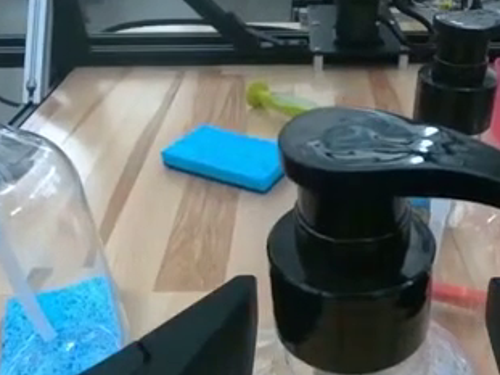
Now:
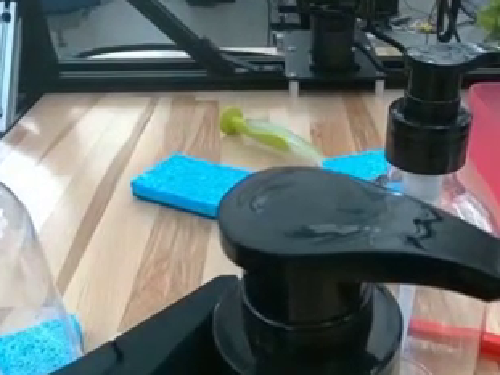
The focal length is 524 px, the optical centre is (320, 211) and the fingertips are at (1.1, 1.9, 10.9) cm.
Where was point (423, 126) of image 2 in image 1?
[451, 88]
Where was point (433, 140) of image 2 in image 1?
[460, 102]
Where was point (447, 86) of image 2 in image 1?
[475, 50]
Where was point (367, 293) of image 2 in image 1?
[408, 219]
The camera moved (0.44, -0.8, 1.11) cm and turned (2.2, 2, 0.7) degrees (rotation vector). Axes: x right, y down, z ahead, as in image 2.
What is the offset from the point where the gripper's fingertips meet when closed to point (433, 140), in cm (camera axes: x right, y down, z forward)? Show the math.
Match in image 1: (460, 102)
Lens distortion: small
With the camera's turn undone = (460, 102) rotated by (-2.2, -2, -0.7) degrees = (438, 122)
Parallax in y = 122 - 140 = -18 px
Pixels from centre = 122 - 211 = -89 px
Depth = (focal length * move down - pixels from centre * move ahead) / parallax = (524 * (-0.8) - (-89) * 1.11) / (-18) = (-419.2 - (-98.79)) / (-18) = -320.41 / (-18) = 17.8 cm
Right of the camera = (x - centre x) * depth / focal length = (433 - 320) * 17.8 / 524 = 3.8 cm
Down from the camera = (y - centre y) * depth / focal length = (140 - 211) * 17.8 / 524 = -2.4 cm
From the fingertips = (right, down, depth) - fingertips = (3.8, -2.4, 17.8) - (1.1, 1.9, 10.9) = (2.7, -4.3, 6.9) cm
Between the fingers? no
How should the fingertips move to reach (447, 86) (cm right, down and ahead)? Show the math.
Match in image 1: (475, 50)
Lens distortion: small
With the camera's turn undone = (475, 50) rotated by (-2.2, -2, -0.7) degrees = (452, 71)
Parallax in y = 71 - 86 = -15 px
Pixels from centre = 71 - 211 = -140 px
Depth = (focal length * move down - pixels from centre * move ahead) / parallax = (524 * (-0.8) - (-140) * 1.11) / (-15) = (-419.2 - (-155.4)) / (-15) = -263.8 / (-15) = 17.6 cm
Right of the camera = (x - centre x) * depth / focal length = (447 - 320) * 17.6 / 524 = 4.3 cm
Down from the camera = (y - centre y) * depth / focal length = (86 - 211) * 17.6 / 524 = -4.2 cm
From the fingertips = (right, down, depth) - fingertips = (4.3, -4.2, 17.6) - (1.1, 1.9, 10.9) = (3.2, -6.1, 6.7) cm
Between the fingers? no
